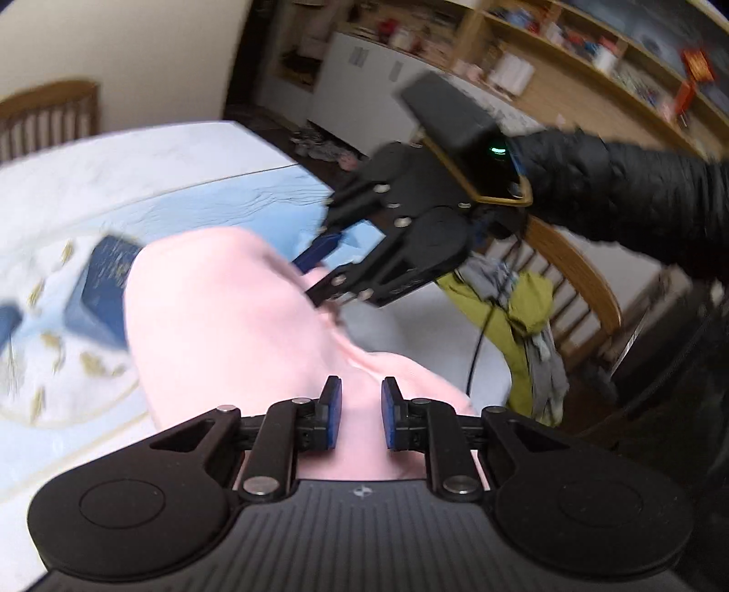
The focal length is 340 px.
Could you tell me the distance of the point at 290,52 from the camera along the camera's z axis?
241.5 centimetres

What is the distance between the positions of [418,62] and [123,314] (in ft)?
7.281

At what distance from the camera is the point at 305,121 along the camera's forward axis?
2558 millimetres

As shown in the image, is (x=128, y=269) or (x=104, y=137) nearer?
(x=128, y=269)

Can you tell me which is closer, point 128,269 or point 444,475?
point 444,475

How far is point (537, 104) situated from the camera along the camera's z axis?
166.1 cm

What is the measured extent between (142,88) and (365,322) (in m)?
1.214

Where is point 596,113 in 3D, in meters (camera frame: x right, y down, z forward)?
(1.397, -1.138, 1.439)

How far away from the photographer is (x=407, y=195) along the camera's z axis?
0.768 ft

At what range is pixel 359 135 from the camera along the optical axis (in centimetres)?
224.5

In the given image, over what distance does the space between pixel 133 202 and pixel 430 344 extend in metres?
0.430

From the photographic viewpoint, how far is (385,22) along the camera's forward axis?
6.441ft

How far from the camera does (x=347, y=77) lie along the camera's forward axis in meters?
2.106

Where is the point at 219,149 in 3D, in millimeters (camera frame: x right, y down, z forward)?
(-258, -277, 532)

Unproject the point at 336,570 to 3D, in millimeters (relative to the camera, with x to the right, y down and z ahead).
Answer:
(-4, 38, 37)

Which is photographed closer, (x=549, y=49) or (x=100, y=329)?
(x=100, y=329)

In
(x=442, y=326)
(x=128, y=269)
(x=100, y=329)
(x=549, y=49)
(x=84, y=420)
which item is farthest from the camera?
(x=549, y=49)

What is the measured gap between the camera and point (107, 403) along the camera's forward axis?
208 mm

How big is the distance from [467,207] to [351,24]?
276.1cm

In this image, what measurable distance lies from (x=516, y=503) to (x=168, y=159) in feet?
1.992

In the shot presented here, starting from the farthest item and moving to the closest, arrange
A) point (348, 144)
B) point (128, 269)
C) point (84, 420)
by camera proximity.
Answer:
point (348, 144) > point (128, 269) > point (84, 420)

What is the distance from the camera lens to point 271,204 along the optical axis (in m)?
0.466

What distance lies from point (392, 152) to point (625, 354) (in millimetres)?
2147
